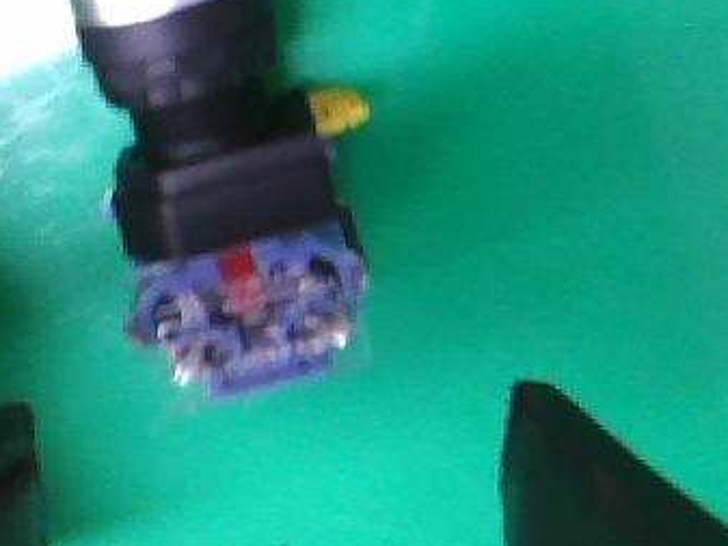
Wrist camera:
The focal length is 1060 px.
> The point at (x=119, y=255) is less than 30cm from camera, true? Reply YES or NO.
YES
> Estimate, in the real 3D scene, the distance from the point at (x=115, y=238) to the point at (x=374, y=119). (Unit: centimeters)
My estimate is 4.9cm.
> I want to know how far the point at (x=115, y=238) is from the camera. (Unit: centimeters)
The point at (x=115, y=238) sits about 18.1cm away.
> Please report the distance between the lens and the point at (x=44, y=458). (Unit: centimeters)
Its depth is about 19.1cm.
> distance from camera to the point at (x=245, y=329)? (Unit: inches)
6.2in.
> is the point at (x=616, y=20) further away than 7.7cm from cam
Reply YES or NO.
YES
